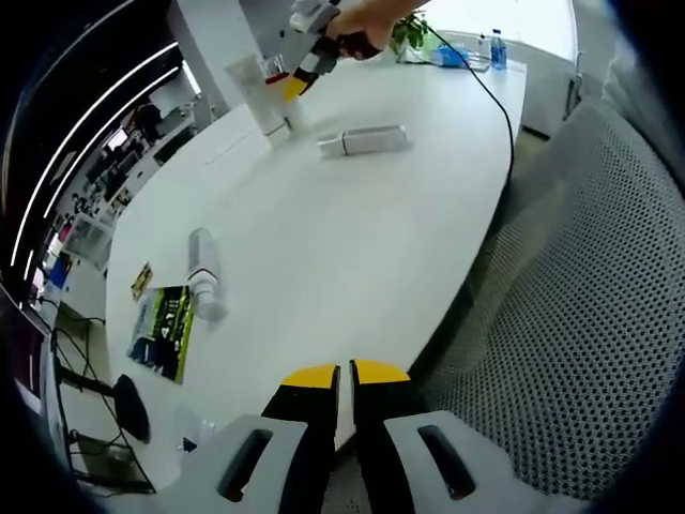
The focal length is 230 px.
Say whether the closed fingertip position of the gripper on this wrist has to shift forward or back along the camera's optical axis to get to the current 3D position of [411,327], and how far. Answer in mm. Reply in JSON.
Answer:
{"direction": "forward", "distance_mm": 27}

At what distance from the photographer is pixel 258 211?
26.8 cm

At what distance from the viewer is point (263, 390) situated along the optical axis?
5.81 inches

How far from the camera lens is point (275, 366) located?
0.16 metres

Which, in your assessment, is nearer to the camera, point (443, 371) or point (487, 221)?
point (443, 371)

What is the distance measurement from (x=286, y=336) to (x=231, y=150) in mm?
471

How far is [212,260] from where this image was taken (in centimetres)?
22.7

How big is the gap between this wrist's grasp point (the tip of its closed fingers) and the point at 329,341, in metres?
0.04

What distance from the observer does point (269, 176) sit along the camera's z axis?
1.021 feet

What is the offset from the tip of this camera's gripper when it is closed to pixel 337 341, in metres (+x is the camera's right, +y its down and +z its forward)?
(-0.004, 0.011, 0.034)

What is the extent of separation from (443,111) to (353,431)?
462mm

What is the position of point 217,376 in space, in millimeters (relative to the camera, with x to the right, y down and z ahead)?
(-116, 107, 161)

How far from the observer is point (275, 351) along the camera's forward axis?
0.16 m

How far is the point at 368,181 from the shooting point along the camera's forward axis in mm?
246

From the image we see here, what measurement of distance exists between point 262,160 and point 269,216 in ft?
0.54

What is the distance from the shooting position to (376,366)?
3.75 inches

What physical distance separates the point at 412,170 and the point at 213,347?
0.927 feet

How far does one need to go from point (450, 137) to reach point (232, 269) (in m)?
0.33

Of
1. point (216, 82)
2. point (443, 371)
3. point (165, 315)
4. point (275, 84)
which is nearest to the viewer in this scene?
point (443, 371)

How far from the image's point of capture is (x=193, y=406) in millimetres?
146

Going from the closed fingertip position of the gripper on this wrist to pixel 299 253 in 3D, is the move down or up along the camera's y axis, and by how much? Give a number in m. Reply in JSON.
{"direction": "up", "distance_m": 0.055}

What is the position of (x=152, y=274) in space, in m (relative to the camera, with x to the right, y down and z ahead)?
(-0.318, 0.028, 0.271)

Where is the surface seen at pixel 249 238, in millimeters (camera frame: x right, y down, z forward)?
(-111, -22, 244)

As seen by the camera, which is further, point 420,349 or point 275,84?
point 275,84

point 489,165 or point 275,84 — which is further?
point 275,84

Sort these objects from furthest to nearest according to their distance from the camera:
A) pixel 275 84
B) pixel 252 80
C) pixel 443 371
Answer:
1. pixel 275 84
2. pixel 252 80
3. pixel 443 371

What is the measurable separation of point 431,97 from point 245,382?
55.9 centimetres
